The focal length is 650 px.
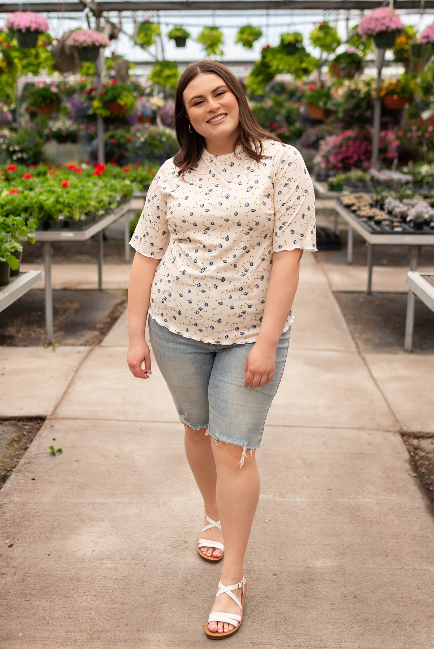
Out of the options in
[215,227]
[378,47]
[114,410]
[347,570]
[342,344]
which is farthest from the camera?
[378,47]

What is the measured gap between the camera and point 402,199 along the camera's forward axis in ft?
20.0

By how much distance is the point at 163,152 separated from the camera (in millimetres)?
10469

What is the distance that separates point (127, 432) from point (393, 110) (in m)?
7.30

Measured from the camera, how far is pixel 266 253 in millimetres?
1799

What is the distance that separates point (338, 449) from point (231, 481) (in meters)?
1.32

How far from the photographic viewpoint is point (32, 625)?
1938 millimetres

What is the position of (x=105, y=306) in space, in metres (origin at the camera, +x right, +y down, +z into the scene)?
(-0.96, -0.15, 5.64)

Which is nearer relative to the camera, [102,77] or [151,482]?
[151,482]

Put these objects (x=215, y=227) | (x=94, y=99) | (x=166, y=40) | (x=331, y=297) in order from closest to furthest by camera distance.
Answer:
(x=215, y=227), (x=331, y=297), (x=94, y=99), (x=166, y=40)

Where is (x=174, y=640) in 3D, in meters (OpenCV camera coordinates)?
(-0.12, 0.92, 1.89)

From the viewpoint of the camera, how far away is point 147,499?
264cm

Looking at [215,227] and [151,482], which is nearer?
[215,227]

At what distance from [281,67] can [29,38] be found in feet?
10.1

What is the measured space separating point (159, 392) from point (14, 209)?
5.61 feet

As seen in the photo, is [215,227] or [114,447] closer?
[215,227]

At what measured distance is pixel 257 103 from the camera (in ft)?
42.8

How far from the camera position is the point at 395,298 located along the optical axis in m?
5.94

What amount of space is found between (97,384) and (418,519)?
6.63 feet

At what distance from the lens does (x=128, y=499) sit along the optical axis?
2.63 meters

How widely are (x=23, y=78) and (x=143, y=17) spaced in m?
6.28

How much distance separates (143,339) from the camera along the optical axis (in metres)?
2.02

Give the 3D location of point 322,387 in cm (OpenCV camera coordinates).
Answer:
(62, 37, 381)
